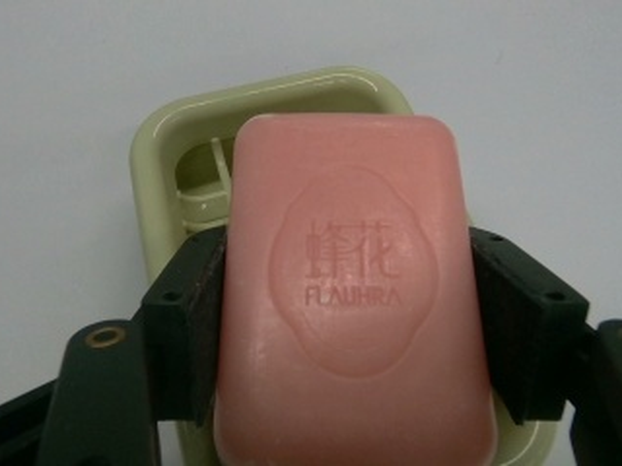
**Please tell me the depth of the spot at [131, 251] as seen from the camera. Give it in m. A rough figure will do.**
0.14

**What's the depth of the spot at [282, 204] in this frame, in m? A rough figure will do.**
0.08

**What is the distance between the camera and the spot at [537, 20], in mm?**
194

